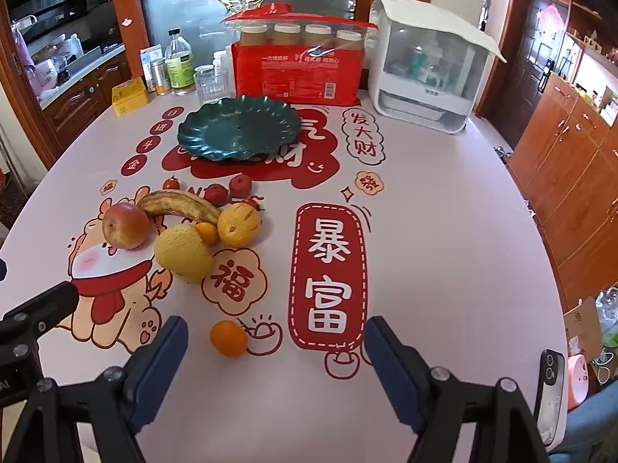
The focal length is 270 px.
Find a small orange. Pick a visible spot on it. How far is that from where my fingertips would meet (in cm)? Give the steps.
Where the fingertips would meet: pixel (278, 320), depth ≈ 12.9 cm
Small orange: pixel (227, 337), depth ≈ 25.1 cm
Ahead = object depth - fingertip depth = 25.1 - 12.9 = 12.2 cm
Right of the fingertips ≈ -4.9 cm
Down from the fingertips ≈ 5.4 cm
Total distance = √(ahead² + right² + down²) = √(12.2² + (-4.9)² + 5.4²) = 14.2 cm
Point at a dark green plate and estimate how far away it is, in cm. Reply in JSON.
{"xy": [244, 127], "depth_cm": 48.4}
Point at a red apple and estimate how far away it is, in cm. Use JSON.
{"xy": [126, 223], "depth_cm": 30.4}
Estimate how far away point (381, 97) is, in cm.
50.2
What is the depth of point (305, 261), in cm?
32.9
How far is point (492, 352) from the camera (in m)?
0.251
